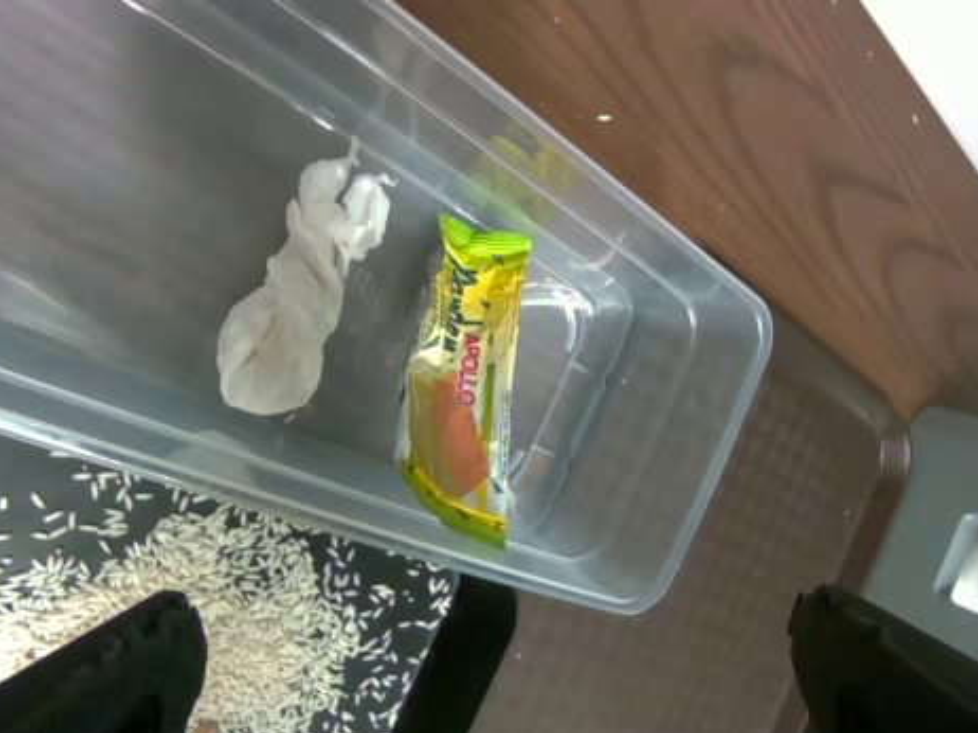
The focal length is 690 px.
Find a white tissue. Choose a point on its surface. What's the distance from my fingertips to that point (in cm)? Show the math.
Where the fingertips would meet: pixel (484, 626), depth ~ 9.5 cm
White tissue: pixel (278, 329), depth ~ 24.7 cm
Forward = object depth - fingertip depth = 24.7 - 9.5 = 15.2 cm
Right of the fingertips ~ -7.6 cm
Down from the fingertips ~ -5.3 cm
Straight-line distance = sqrt(forward**2 + right**2 + down**2) = sqrt(15.2**2 + (-7.6)**2 + (-5.3)**2) = 17.8 cm
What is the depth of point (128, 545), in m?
0.259
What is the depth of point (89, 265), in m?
0.239
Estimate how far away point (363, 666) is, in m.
0.319
